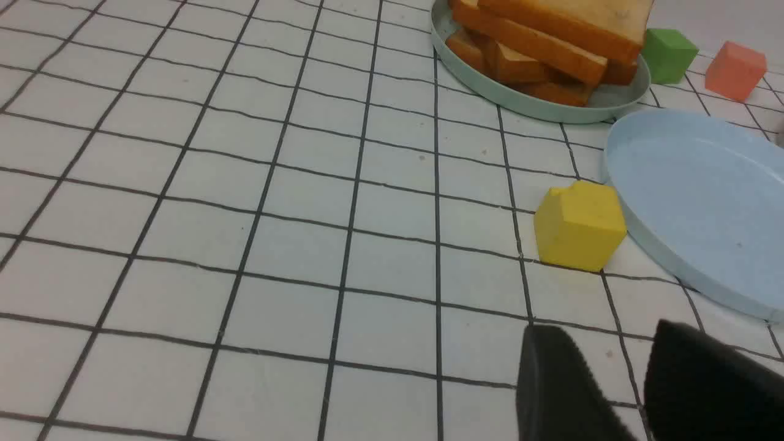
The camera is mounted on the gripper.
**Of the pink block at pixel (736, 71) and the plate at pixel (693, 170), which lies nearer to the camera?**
The plate.

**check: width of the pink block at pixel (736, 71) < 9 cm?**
Yes.

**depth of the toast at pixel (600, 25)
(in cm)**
~36.2 cm.

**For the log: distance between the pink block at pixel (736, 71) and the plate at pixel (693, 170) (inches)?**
~5.5 in.

